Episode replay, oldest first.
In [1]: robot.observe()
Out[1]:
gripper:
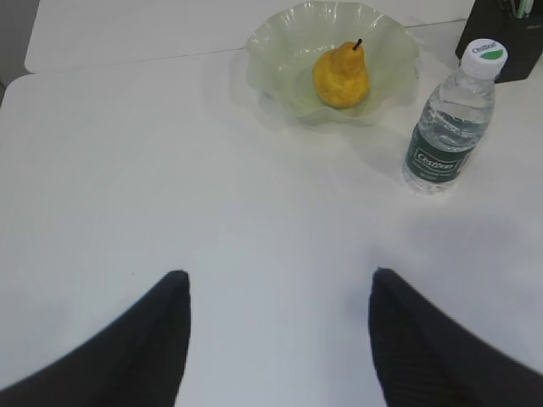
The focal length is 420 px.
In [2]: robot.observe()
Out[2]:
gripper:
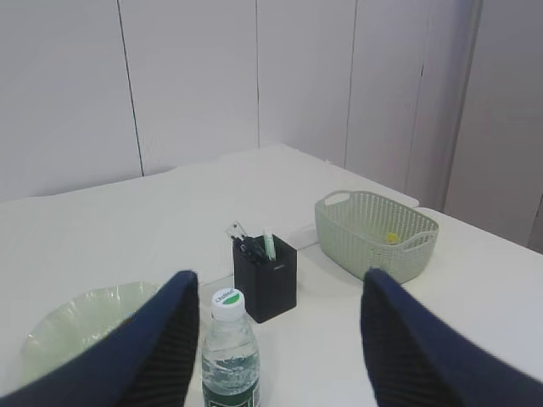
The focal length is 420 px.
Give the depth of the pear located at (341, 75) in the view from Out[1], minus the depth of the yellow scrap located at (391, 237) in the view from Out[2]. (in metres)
-0.310 meters
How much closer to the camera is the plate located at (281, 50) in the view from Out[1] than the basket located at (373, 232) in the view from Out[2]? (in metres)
0.282 meters
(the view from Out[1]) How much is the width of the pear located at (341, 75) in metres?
~0.065 meters
